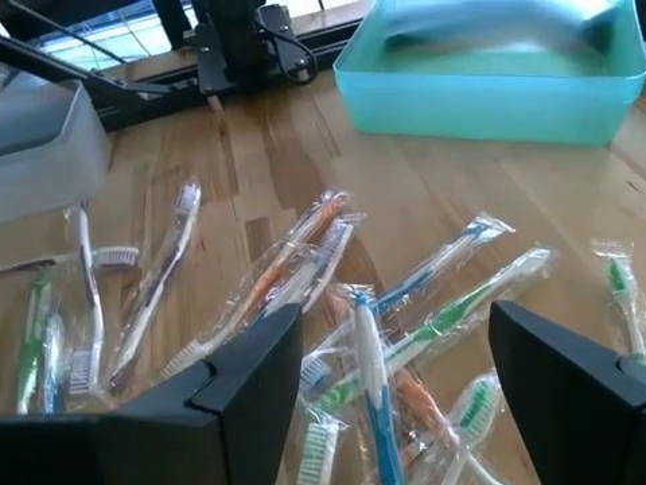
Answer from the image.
Relative to the camera, pixel (578,204) sits at a depth of 310mm.
How much farther pixel (505,272) is than pixel (290,398) from the camera: 178mm.
Pixel (583,97) sits 317mm from the camera.
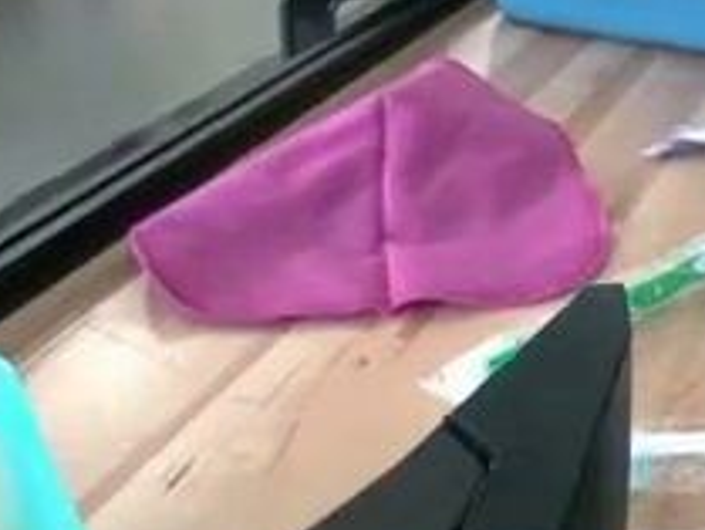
Relative to the camera, pixel (119,342) sits at a depth of 415mm.
How much farther pixel (11,123) is than pixel (642,339) from the camera: 2420mm.
Pixel (69,396) sits 390mm from the camera.
